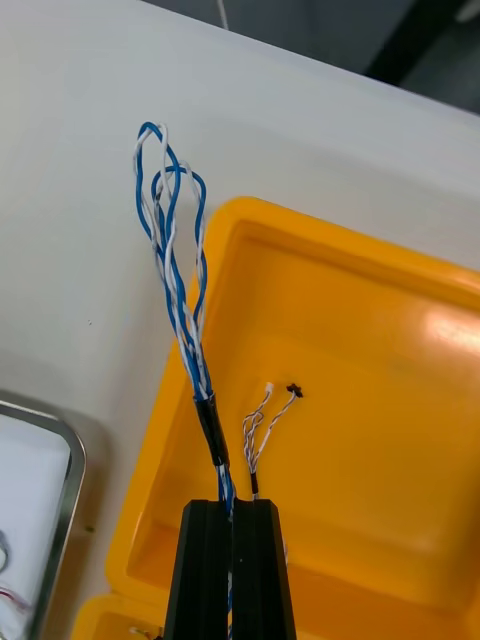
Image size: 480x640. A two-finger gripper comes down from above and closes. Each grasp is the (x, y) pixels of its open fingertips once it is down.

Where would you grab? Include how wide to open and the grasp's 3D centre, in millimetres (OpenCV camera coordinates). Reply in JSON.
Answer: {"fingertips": [[151, 138], [165, 257]], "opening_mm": 76, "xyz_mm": [-48, -79, 256]}

